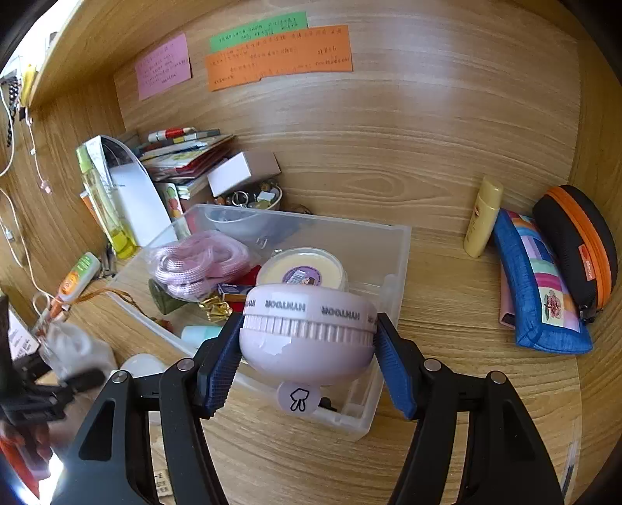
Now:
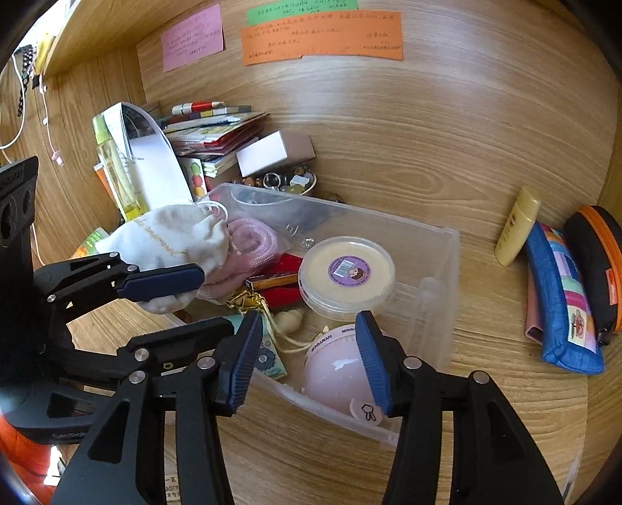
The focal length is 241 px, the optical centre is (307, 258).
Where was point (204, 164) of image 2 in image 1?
[178, 188]
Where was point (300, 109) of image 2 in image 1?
[263, 129]
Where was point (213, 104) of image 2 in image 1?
[184, 130]
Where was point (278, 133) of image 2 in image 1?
[242, 154]
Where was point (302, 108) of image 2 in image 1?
[264, 128]
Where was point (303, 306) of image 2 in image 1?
hidden
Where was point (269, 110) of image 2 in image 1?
[235, 131]
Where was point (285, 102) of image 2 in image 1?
[249, 123]
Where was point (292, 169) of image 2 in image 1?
[259, 186]
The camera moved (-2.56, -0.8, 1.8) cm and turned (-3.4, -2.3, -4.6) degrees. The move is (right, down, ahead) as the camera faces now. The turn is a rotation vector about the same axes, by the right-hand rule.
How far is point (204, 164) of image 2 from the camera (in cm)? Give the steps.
Match in image 1: (178, 188)
Lens distortion: too large to triangulate
Depth by eye: about 25.5 cm
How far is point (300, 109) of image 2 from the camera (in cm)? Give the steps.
Match in image 1: (263, 129)
Lens distortion: too large to triangulate
Depth by eye: about 26.9 cm
